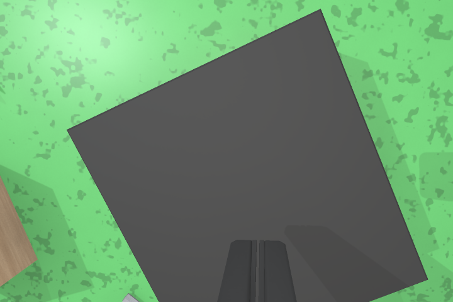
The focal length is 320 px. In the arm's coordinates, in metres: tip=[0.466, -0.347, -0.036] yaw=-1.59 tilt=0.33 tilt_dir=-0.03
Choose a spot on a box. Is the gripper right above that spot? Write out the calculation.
Box: pixel (253, 173)
Going straight down, the gripper lands at: (258, 210)
Error right in the image ≈ -0.002 m
Error up in the image ≈ 0.016 m
Image right, in the arm's axes = (cos(yaw), sin(yaw)) = (cos(-1.59), sin(-1.59)) = (-0.019, -1.000)
Image up, in the arm's axes = (-sin(yaw), cos(yaw)) = (1.000, -0.019)
Move = error right × image right + error up × image up = -0.002 × (-0.019, -1.000) + 0.016 × (1.000, -0.019) = (0.016, 0.002) m
Target = tip + move = (0.466, -0.347) + (0.016, 0.002) = (0.482, -0.345) m
Length of the move = √(0.016² + 0.002²) = 0.016 m
Lined up (within 0.02 m)? 0.016 < 0.02, so yes
